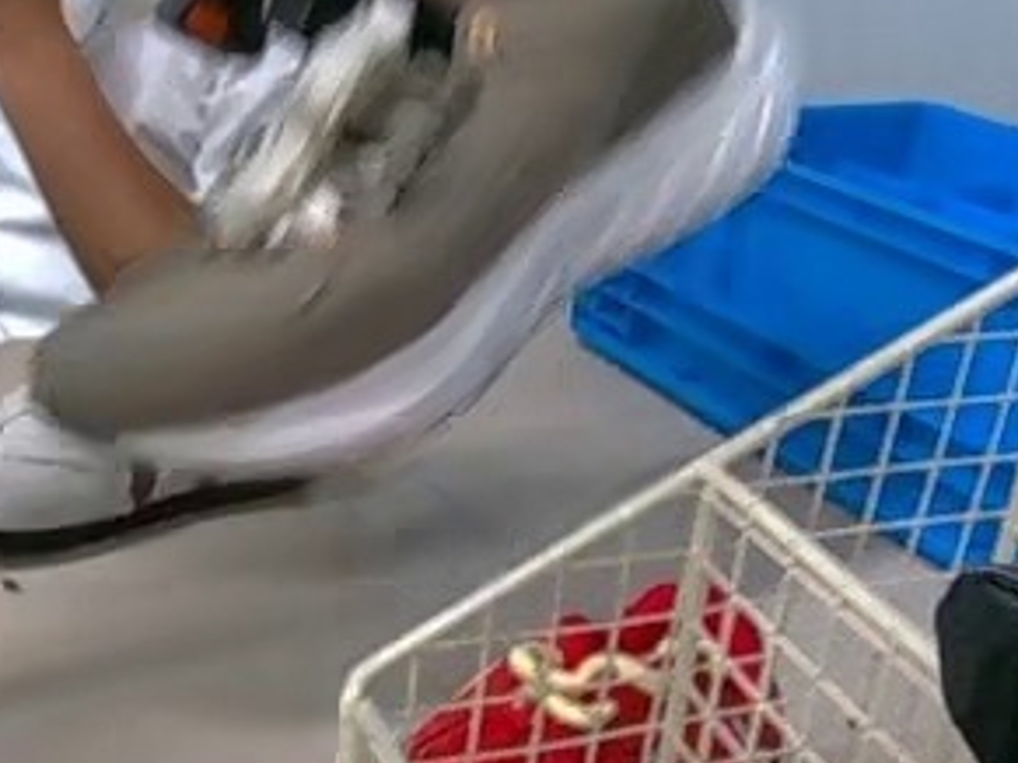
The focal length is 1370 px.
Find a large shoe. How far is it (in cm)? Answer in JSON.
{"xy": [414, 218], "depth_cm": 32.5}
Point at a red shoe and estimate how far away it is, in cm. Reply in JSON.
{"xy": [522, 726], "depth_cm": 29.6}
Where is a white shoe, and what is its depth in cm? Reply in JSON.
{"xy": [8, 481], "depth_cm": 47.6}
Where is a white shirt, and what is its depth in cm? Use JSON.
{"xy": [180, 96], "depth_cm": 83.7}
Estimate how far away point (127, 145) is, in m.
0.75
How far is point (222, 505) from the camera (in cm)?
52.0
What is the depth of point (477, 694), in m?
0.29
